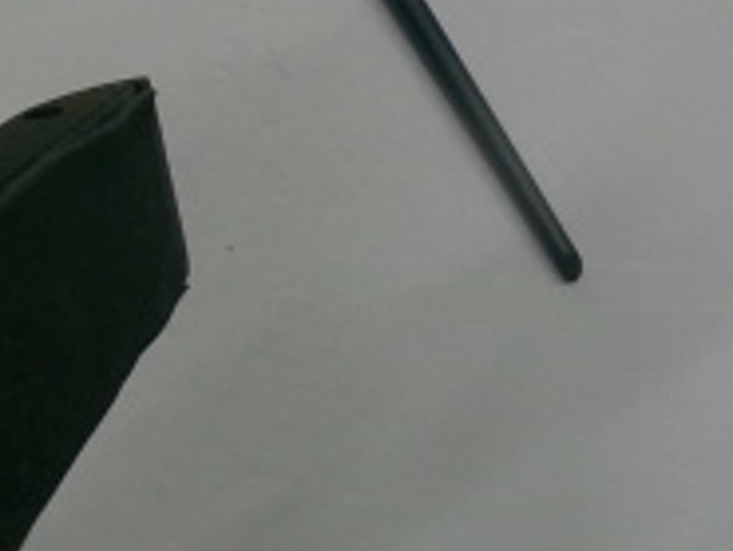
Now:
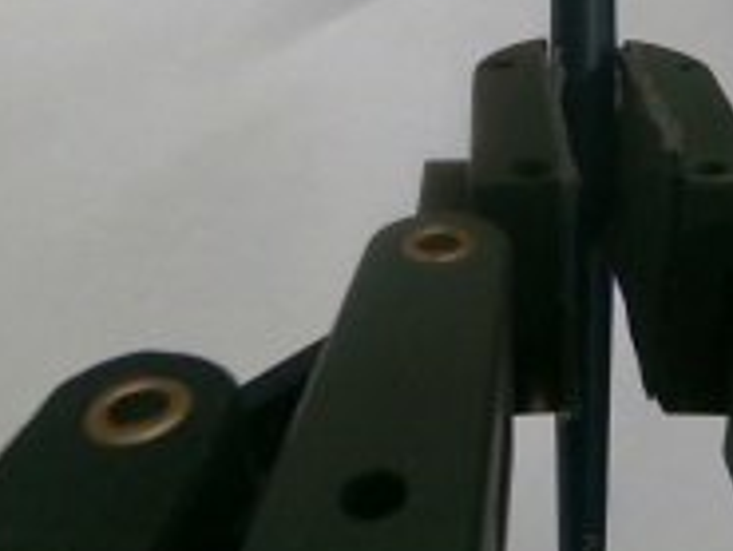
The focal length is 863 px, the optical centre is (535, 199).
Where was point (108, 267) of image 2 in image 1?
out of view
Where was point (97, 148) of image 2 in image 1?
out of view
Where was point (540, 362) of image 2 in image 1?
on the gripper
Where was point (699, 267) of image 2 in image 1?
on the gripper
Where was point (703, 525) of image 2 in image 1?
out of view
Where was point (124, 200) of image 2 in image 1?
out of view
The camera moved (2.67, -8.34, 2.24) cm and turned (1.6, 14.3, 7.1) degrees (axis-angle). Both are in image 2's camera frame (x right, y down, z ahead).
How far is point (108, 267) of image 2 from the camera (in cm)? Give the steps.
Match in image 1: out of view, so can't triangulate
Estimated depth ≈ 20.2 cm
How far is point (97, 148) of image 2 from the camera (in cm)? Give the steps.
Match in image 1: out of view, so can't triangulate
Estimated depth ≈ 21.7 cm
